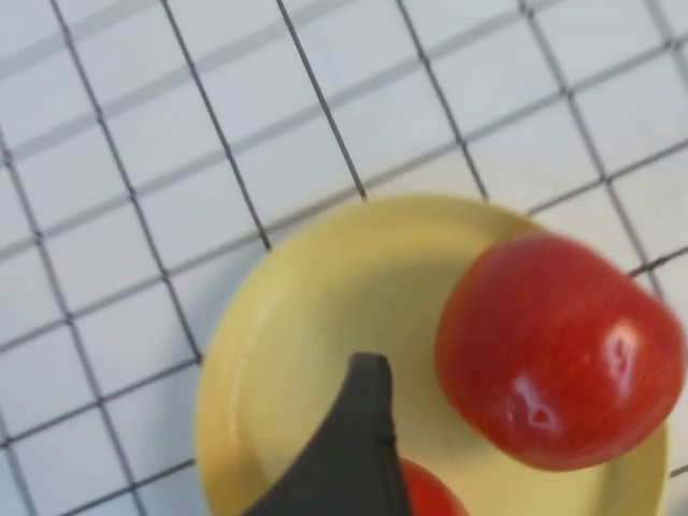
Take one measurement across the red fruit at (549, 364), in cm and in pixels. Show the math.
Real size ≈ 6.8 cm
Edge pixels: (491, 440), (621, 274)
Size in pixels = √((621 - 491)² + (440 - 274)²) = 211 px
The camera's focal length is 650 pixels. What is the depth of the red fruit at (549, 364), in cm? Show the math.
Distance from the camera = focal length × real size / size in pixels = 650 × 6.8 / 211 = 20.9 cm
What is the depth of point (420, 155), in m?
0.29
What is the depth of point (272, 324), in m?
0.29
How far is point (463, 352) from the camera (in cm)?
21.7
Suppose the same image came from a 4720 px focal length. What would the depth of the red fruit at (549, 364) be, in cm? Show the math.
Distance from the camera = focal length × real size / size in pixels = 4720 × 6.8 / 211 = 152.1 cm
